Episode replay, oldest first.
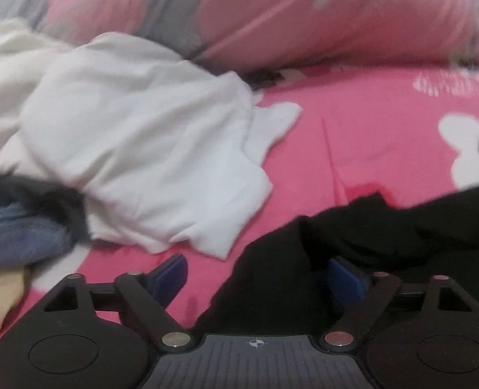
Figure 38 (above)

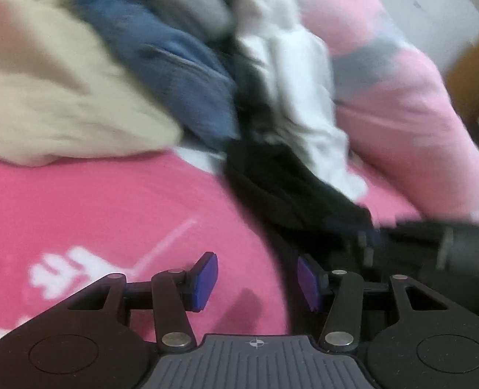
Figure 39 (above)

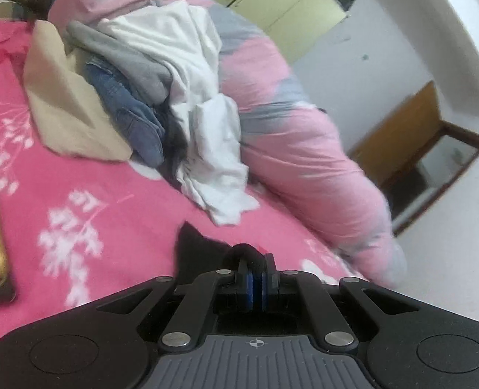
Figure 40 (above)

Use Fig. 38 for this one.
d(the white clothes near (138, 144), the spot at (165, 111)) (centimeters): 5.1
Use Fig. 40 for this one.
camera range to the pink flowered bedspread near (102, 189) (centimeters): 34.9
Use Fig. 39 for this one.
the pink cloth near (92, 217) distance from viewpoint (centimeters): 14.5
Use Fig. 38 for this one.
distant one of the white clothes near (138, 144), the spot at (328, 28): spot at (328, 28)
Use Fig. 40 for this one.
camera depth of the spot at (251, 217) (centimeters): 67.1
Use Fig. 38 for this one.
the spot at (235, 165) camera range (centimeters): 26.9
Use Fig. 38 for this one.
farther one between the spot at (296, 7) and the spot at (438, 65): spot at (438, 65)
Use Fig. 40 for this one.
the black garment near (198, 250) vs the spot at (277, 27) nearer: black garment near (198, 250)
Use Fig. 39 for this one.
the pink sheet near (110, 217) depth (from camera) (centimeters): 15.4
